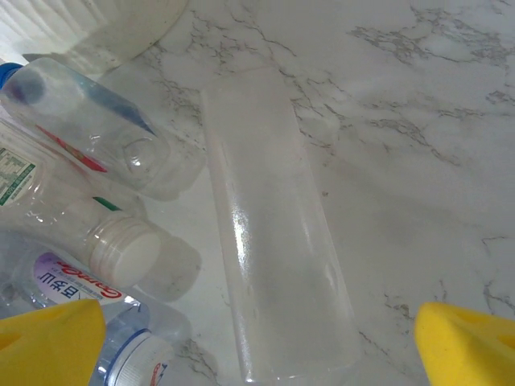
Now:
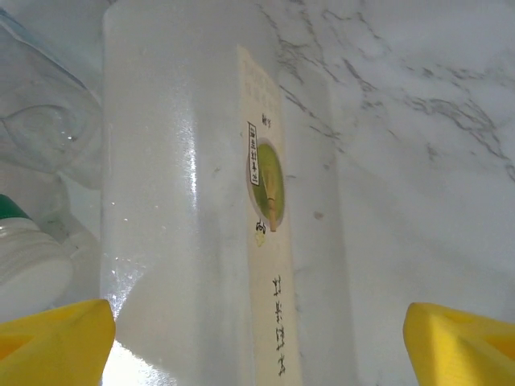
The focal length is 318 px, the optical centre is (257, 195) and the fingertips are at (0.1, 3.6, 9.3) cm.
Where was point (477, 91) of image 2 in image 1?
[405, 112]
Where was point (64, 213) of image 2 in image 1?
[145, 219]
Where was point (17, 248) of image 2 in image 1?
[124, 229]
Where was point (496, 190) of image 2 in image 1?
[429, 164]
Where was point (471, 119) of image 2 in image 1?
[406, 127]
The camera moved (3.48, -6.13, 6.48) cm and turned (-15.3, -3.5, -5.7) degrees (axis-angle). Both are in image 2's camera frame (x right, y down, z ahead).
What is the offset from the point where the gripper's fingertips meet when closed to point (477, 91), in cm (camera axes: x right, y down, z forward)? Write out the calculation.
Same point in image 1: (405, 112)
Lens distortion: small
Without the rotation = (405, 112) rotated by (15.3, 3.5, 5.7) degrees = (461, 27)
Shift in y = 27 - 91 = -64 px
Pixels from centre = 27 - 195 = -168 px
Depth = (focal length · move down - pixels from centre · move ahead) / shift = (318 · (-6.13) - (-168) · 6.48) / (-64) = (-1949.34 - (-1088.64)) / (-64) = -860.7 / (-64) = 13.4 cm
Right of the camera ≈ 9.4 cm
Down from the camera ≈ -4.5 cm
From the fingertips = (right, down, depth) - fingertips = (9.4, -4.5, 13.4) - (0.1, 3.6, 9.3) = (9.3, -8.1, 4.1) cm
Would the fingertips close on that exact spot? no
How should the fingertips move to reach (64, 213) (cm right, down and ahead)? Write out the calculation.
Same point in image 1: (145, 219)
Lens distortion: small
Without the rotation = (145, 219) rotated by (15.3, 3.5, 5.7) degrees = (167, 123)
Shift in x = 167 - 64 = 103 px
Pixels from centre = 167 - 257 = -90 px
Depth = (focal length · move right - pixels from centre · move ahead) / shift = (318 · 3.48 - (-90) · 6.48) / 103 = (1106.64 - (-583.2)) / 103 = 1689.84 / 103 = 16.4 cm
Right of the camera = (x - centre x) · depth / focal length = (64 - 257) · 16.4 / 318 = -10.0 cm
Down from the camera = (y - centre y) · depth / focal length = (213 - 195) · 16.4 / 318 = 0.9 cm
From the fingertips = (right, down, depth) - fingertips = (-10.0, 0.9, 16.4) - (0.1, 3.6, 9.3) = (-10.1, -2.7, 7.1) cm
Would the fingertips close on that exact spot? no
